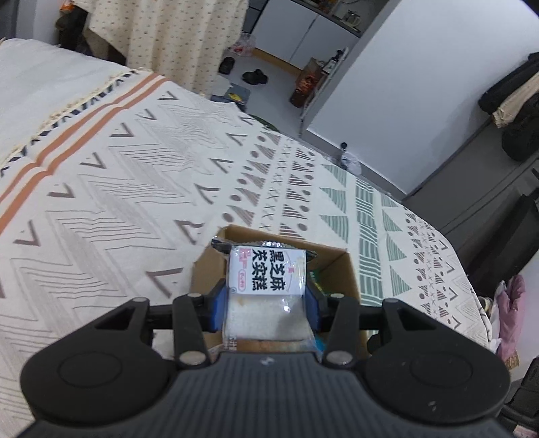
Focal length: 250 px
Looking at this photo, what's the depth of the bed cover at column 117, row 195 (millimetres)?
around 303 millimetres
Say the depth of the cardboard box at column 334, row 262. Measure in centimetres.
around 29 centimetres
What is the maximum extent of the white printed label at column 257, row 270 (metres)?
around 0.04 metres
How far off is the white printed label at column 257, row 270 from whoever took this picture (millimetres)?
around 137 millimetres
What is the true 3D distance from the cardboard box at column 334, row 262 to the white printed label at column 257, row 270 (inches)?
around 7 inches
